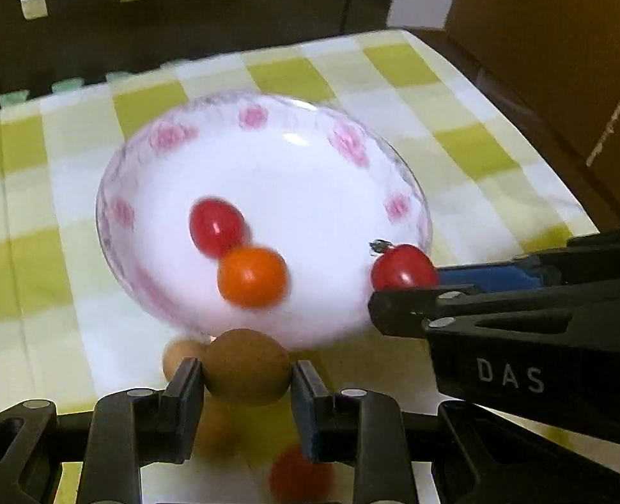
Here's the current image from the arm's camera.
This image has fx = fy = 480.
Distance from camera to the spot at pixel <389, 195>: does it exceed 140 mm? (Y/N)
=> Y
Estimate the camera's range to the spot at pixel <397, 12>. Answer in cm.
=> 86.8 cm
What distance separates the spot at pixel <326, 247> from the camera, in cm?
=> 27.5 cm
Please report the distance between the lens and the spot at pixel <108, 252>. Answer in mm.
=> 216 mm
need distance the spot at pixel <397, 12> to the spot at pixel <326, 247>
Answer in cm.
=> 78.1 cm
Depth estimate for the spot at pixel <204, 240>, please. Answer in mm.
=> 241 mm
